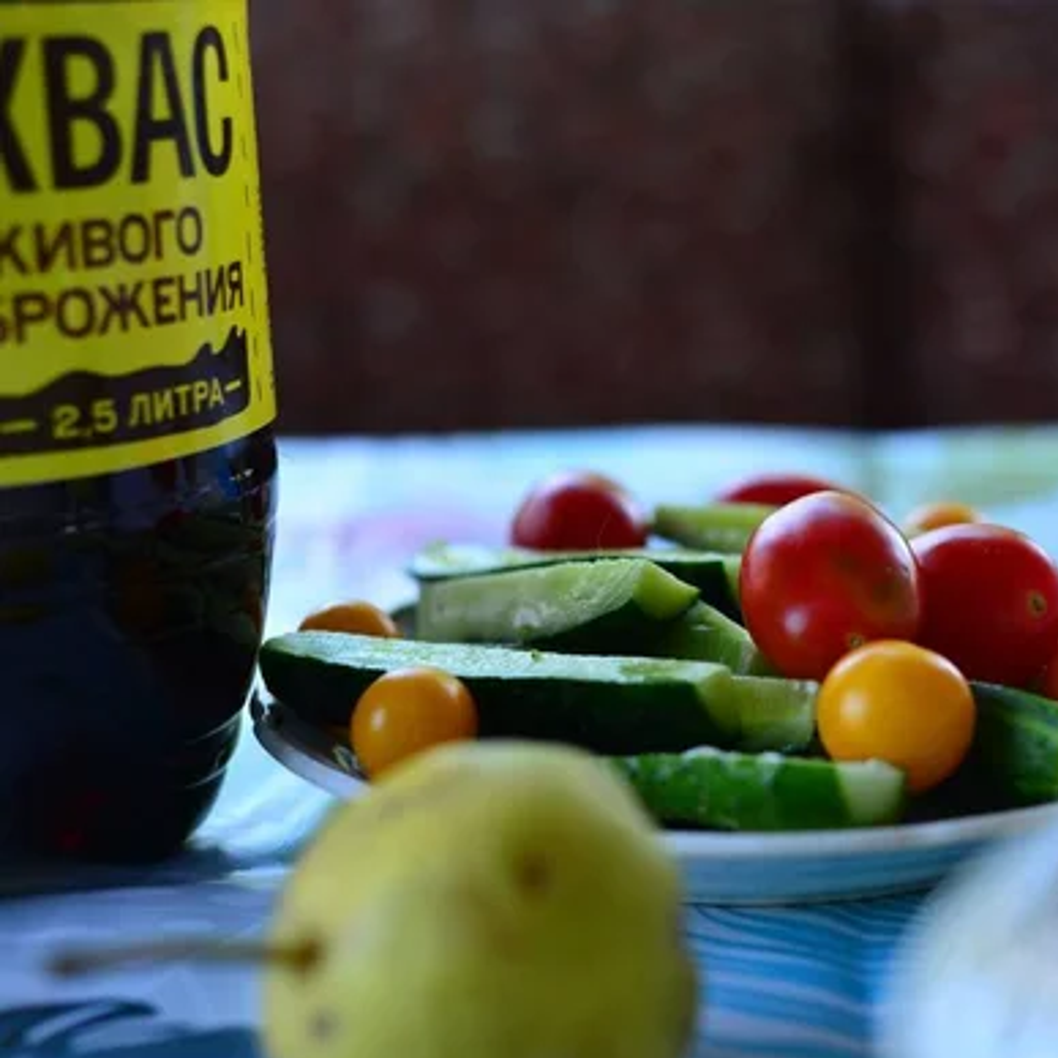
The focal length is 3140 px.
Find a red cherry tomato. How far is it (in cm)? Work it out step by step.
Position in the image: (827, 582)
Opposite edges: (751, 633), (901, 535)
Span in the image = sqrt((901 - 751)^2 + (633 - 535)^2) = 179 px
Actual span ≈ 3.7 cm
Distance = focal length * actual span / span in the image = 3140 * 3.7 / 179 = 64.9 cm
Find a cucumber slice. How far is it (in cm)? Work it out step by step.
Position in the image: (552, 693)
Opposite edges: (263, 661), (808, 721)
Span in the image = sqrt((808 - 263)^2 + (721 - 661)^2) = 548 px
Actual span ≈ 11.2 cm
Distance = focal length * actual span / span in the image = 3140 * 11.2 / 548 = 64.2 cm
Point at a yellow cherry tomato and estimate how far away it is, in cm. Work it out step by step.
Position in the image: (898, 710)
Opposite edges: (822, 685), (969, 737)
Span in the image = sqrt((969 - 822)^2 + (737 - 685)^2) = 156 px
Actual span ≈ 3.0 cm
Distance = focal length * actual span / span in the image = 3140 * 3.0 / 156 = 60.4 cm
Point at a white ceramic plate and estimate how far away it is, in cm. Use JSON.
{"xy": [854, 846], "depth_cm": 58.7}
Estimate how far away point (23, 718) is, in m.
0.596
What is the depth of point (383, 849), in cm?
49.2
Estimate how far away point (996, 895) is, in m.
0.478
